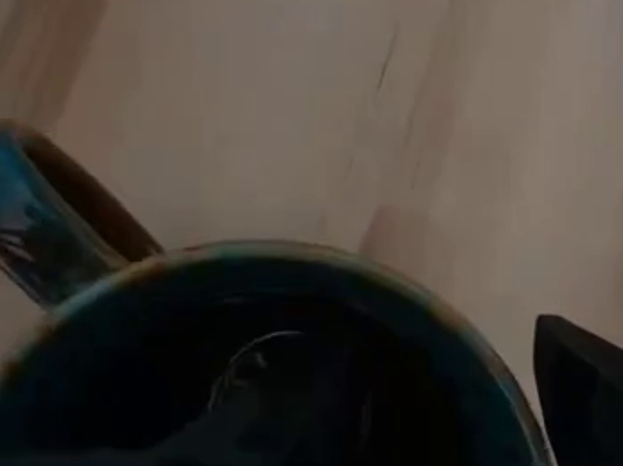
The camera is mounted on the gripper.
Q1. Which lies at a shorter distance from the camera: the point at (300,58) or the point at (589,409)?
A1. the point at (589,409)

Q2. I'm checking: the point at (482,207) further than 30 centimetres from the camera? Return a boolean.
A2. false

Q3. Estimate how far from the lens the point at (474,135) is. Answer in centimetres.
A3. approx. 20.7 centimetres

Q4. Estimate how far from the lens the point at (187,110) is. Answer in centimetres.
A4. approx. 20.8 centimetres

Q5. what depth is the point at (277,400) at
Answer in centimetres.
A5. approx. 7.2 centimetres

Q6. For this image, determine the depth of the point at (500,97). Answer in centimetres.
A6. approx. 20.8 centimetres

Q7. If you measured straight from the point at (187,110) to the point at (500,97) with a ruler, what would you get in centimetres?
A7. approx. 11.1 centimetres

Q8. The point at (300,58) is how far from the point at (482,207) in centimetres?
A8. approx. 8.4 centimetres

